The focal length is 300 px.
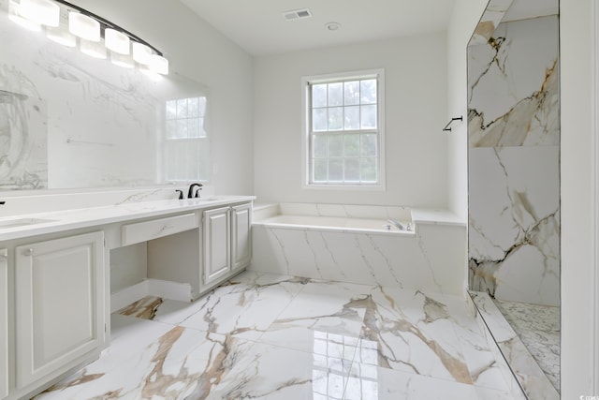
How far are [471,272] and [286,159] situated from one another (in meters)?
2.56

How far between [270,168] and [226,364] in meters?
2.87

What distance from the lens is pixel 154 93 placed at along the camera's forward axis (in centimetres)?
245

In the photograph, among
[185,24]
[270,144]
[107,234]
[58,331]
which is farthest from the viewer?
[270,144]

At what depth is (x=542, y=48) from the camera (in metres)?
2.02

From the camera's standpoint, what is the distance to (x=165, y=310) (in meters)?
2.15

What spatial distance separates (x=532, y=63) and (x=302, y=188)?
2607mm

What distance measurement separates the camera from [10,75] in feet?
5.19

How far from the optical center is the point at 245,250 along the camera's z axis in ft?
9.68

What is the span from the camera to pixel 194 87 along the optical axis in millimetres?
2904

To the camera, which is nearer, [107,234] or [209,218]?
[107,234]

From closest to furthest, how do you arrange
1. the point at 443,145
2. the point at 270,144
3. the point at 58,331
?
the point at 58,331
the point at 443,145
the point at 270,144

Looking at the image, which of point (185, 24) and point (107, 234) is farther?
point (185, 24)

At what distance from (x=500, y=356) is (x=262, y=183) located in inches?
127

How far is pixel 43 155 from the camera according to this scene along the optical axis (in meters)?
1.73

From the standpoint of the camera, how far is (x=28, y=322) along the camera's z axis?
47.8 inches

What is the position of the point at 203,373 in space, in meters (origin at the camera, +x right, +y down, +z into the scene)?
(-0.47, 0.85, 1.46)

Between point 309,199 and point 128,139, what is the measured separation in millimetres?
2275

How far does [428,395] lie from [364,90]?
3.32 metres

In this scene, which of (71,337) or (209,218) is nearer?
(71,337)

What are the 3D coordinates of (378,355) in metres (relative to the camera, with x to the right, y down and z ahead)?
(0.43, 0.84, 1.61)

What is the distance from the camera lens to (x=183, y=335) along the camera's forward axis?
5.94 feet

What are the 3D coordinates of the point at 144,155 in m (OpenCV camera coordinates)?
(-1.24, -0.35, 2.38)
